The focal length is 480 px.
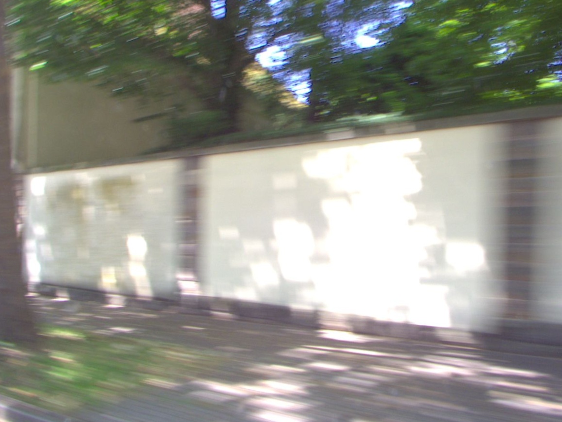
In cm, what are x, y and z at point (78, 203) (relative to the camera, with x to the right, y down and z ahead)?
(-439, -15, 1068)

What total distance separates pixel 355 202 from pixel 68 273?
23.9 ft

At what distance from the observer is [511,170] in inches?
212

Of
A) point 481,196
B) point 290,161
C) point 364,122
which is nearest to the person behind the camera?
point 481,196

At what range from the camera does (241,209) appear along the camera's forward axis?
791 cm

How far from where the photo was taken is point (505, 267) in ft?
17.8

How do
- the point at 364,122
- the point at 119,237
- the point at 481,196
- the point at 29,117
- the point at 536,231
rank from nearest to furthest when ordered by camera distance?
the point at 536,231 < the point at 481,196 < the point at 364,122 < the point at 119,237 < the point at 29,117

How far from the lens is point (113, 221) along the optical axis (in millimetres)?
9982

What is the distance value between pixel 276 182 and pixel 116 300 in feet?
14.8

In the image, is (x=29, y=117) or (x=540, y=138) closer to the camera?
(x=540, y=138)

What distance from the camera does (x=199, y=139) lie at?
8.69 meters

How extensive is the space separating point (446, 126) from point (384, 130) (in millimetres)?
824

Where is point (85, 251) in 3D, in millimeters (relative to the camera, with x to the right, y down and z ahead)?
(-4192, 838, 10515)

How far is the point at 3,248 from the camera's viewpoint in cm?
580

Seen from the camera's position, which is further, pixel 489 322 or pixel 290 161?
pixel 290 161

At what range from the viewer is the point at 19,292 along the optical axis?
5.90 metres

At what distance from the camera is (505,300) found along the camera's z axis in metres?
5.42

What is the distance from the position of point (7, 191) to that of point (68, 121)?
8360 millimetres

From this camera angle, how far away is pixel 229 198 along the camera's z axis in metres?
8.09

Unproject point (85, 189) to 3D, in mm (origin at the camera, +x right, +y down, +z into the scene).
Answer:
(-4180, -426, 10547)

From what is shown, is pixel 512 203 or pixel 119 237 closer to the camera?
pixel 512 203

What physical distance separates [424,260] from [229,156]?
12.3 feet

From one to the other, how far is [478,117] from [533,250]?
5.41ft
